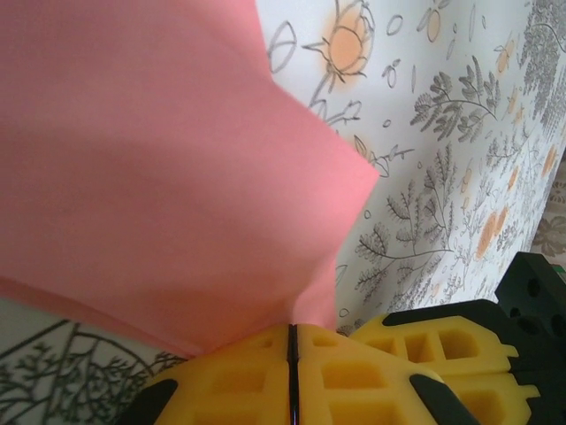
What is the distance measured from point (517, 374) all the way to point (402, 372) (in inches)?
2.16

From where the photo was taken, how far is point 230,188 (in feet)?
0.23

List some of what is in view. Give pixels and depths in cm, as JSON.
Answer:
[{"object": "bench", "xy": [424, 222], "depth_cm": 16.0}]

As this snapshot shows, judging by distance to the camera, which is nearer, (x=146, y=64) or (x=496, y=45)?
(x=146, y=64)

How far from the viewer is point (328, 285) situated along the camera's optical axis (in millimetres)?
104

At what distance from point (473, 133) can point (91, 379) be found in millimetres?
187

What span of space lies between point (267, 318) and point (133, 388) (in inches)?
1.31

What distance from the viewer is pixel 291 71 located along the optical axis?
0.07 metres

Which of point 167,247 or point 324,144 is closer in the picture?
point 167,247

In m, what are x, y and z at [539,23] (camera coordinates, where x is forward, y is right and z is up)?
(0.204, 0.151, 0.113)

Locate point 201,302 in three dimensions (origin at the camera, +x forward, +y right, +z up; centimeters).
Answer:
(7.3, -1.8, -1.9)

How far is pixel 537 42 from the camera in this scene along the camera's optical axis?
8.36 inches

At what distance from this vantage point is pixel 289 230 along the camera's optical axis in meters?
0.08

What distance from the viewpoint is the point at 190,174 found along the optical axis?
62 millimetres

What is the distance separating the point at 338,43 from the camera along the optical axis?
3.20 inches

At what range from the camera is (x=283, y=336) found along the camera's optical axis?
0.264ft

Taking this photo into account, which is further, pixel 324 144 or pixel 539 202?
pixel 539 202

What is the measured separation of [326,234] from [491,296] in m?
0.37
